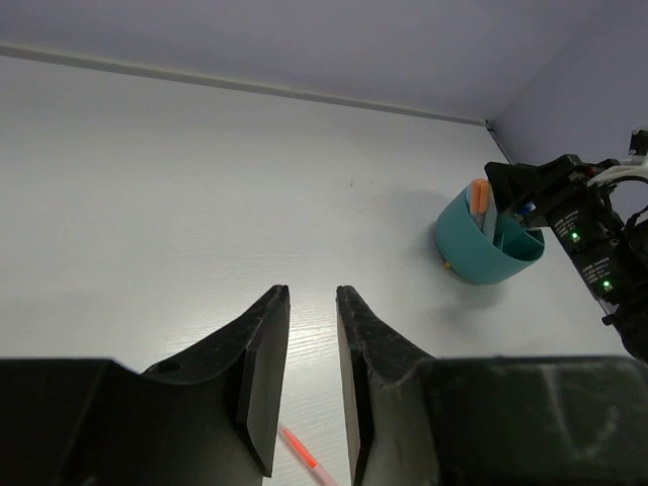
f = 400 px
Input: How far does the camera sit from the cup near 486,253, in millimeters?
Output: 545 mm.
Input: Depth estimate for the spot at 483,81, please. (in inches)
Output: 33.5 in.
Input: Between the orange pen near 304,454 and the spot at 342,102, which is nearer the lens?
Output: The orange pen near 304,454.
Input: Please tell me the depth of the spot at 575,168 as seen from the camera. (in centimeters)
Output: 41.2 cm.
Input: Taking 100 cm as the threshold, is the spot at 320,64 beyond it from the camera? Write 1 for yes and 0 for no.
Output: 0
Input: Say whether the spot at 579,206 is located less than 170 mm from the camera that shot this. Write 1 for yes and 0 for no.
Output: 0
